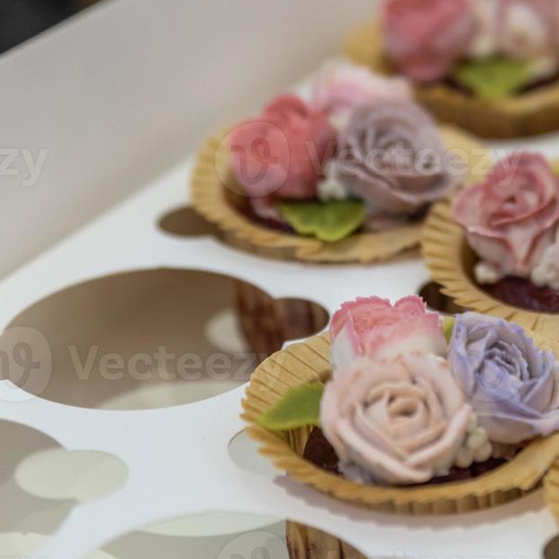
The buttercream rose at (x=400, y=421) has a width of 34 mm.
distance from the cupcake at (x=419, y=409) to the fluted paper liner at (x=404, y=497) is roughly 18 mm
